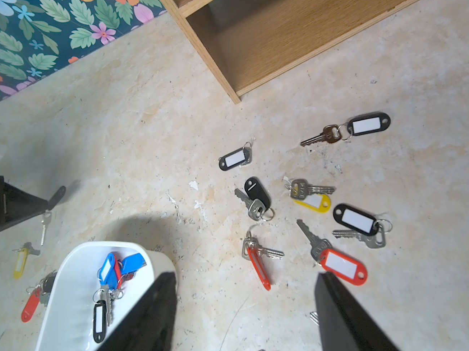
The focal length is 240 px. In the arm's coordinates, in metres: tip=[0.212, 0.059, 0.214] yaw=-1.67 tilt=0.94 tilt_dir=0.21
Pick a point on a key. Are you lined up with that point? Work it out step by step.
Key: at (329, 136)
Going straight down, the gripper lands at: (310, 271)
Error right in the picture: about 0.040 m
Error up in the picture: about 0.151 m
Picture right, in the arm's axes = (cos(yaw), sin(yaw)) = (cos(-1.67), sin(-1.67)) = (-0.099, -0.995)
Picture up, in the arm's axes = (-sin(yaw), cos(yaw)) = (0.995, -0.099)
Move = error right * picture right + error up * picture up = 0.040 * (-0.099, -0.995) + 0.151 * (0.995, -0.099) = (0.146, -0.055) m
Target = tip + move = (0.212, 0.059) + (0.146, -0.055) = (0.358, 0.004) m
Length of the move = sqrt(0.146^2 + (-0.055)^2) = 0.156 m
Lined up (within 0.02 m)? 0.156 >= 0.02, so no
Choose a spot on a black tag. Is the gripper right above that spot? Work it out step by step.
Black tag: at (255, 191)
Going straight down, the gripper lands at: (310, 271)
Error right in the picture: about -0.062 m
Error up in the picture: about 0.090 m
Picture right, in the arm's axes = (cos(yaw), sin(yaw)) = (cos(-1.67), sin(-1.67)) = (-0.099, -0.995)
Picture up, in the arm's axes = (-sin(yaw), cos(yaw)) = (0.995, -0.099)
Move = error right * picture right + error up * picture up = -0.062 * (-0.099, -0.995) + 0.090 * (0.995, -0.099) = (0.096, 0.053) m
Target = tip + move = (0.212, 0.059) + (0.096, 0.053) = (0.308, 0.112) m
Length of the move = sqrt(0.096^2 + 0.053^2) = 0.110 m
Lined up (within 0.02 m)? 0.110 >= 0.02, so no
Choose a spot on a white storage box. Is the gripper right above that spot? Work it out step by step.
White storage box: at (66, 345)
Going straight down, the gripper lands at: (310, 271)
Error right in the picture: about -0.317 m
Error up in the picture: about -0.087 m
Picture right, in the arm's axes = (cos(yaw), sin(yaw)) = (cos(-1.67), sin(-1.67)) = (-0.099, -0.995)
Picture up, in the arm's axes = (-sin(yaw), cos(yaw)) = (0.995, -0.099)
Move = error right * picture right + error up * picture up = -0.317 * (-0.099, -0.995) + (-0.087) * (0.995, -0.099) = (-0.055, 0.324) m
Target = tip + move = (0.212, 0.059) + (-0.055, 0.324) = (0.157, 0.383) m
Length of the move = sqrt((-0.055)^2 + 0.324^2) = 0.329 m
Lined up (within 0.02 m)? 0.329 >= 0.02, so no
